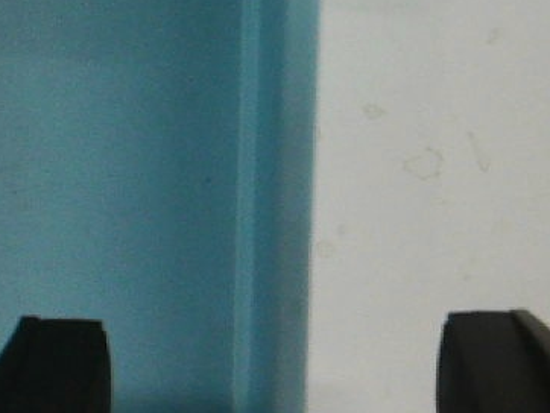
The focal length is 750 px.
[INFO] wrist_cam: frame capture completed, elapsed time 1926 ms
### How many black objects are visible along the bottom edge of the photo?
Two black objects.

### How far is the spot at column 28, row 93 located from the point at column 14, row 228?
distance from the spot at column 28, row 93 to the point at column 14, row 228 is roughly 3.4 centimeters

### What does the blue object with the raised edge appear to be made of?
It appears to be made of plastic.

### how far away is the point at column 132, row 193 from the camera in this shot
The point at column 132, row 193 has a depth from the camera of 19.3 centimeters.

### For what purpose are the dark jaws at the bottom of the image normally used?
They are normally used to grasp and hold objects.

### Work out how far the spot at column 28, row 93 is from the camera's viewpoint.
Along the camera's viewing axis, the spot at column 28, row 93 is 18.8 centimeters out.

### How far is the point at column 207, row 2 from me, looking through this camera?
From where the picture was taken, the point at column 207, row 2 is about 18.9 centimeters away.

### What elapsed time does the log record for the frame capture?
The log records an elapsed time of 1926 ms.

